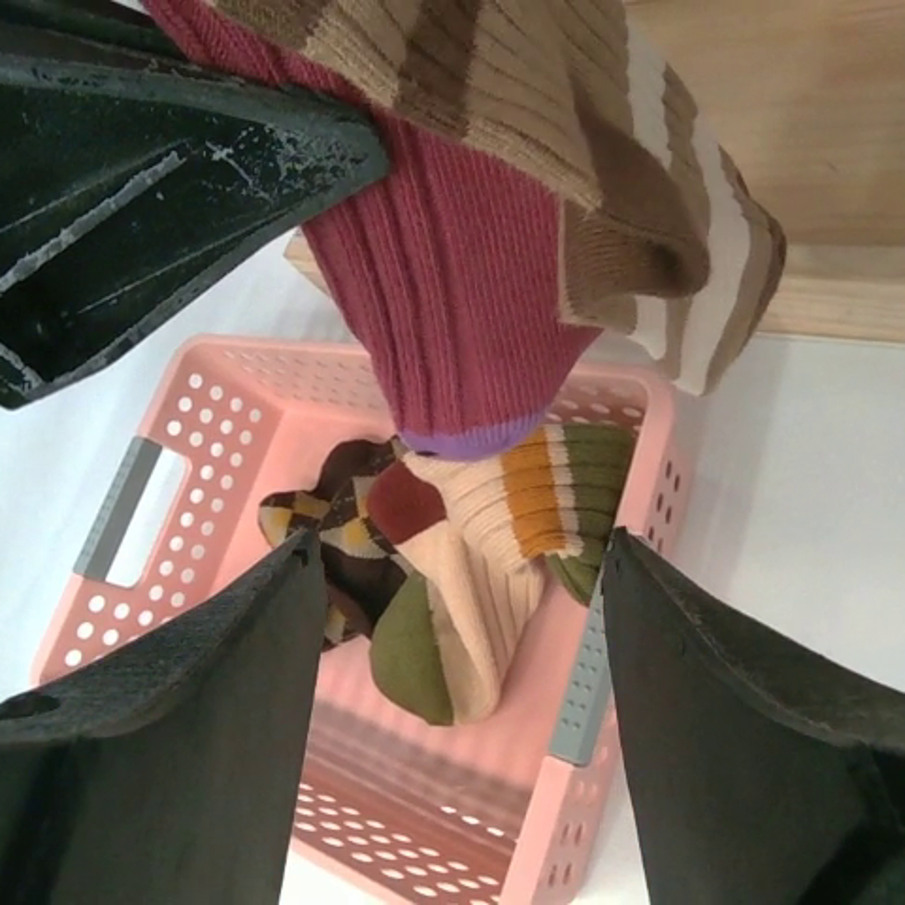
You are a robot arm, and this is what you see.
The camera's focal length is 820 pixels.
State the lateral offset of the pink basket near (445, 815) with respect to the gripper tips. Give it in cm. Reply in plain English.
Something like 1.0cm left.
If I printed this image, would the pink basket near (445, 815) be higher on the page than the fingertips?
No.
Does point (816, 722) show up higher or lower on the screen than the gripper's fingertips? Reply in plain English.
Point (816, 722) is lower in the image.
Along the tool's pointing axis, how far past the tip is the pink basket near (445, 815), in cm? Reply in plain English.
About 2.0cm, forward only.
